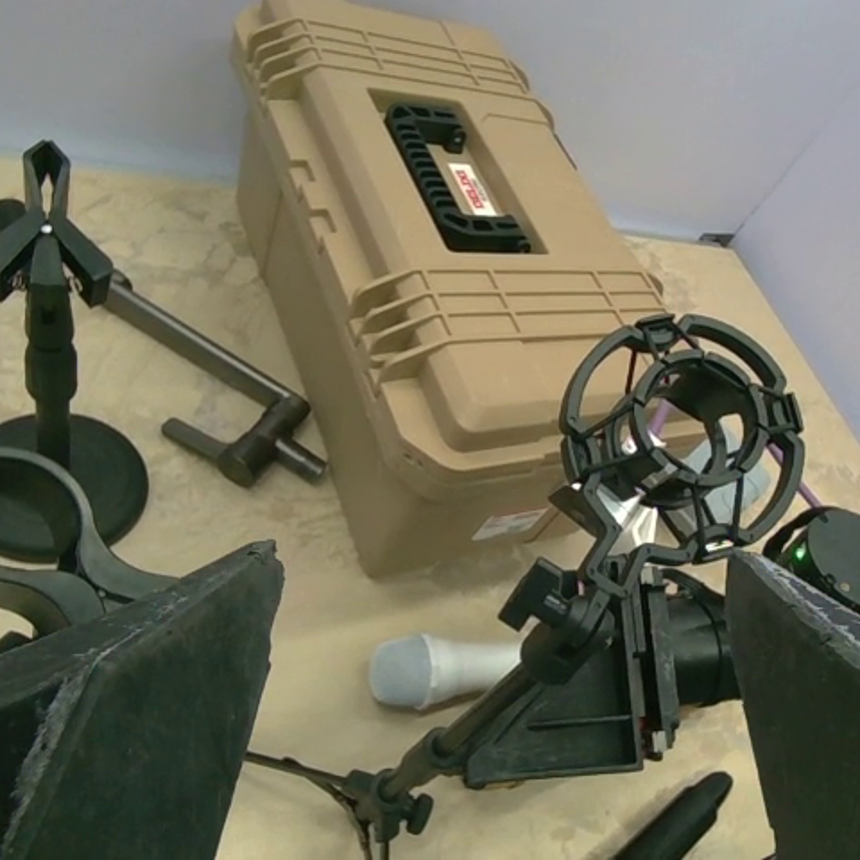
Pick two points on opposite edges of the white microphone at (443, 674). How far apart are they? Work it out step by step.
Real size ≈ 3.9 cm
Edges: (441, 701), (446, 640)
Size in the image = √((446 − 441)² + (701 − 640)²) = 61 px
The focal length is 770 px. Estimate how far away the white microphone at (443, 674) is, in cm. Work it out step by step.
Depth = focal length × real size ÷ size in the image = 770 × 3.9 ÷ 61 = 49.2 cm
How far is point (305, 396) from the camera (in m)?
0.633
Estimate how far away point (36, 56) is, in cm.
61.6
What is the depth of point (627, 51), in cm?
80.8
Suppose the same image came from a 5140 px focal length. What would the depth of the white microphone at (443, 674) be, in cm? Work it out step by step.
Depth = focal length × real size ÷ size in the image = 5140 × 3.9 ÷ 61 = 328.6 cm
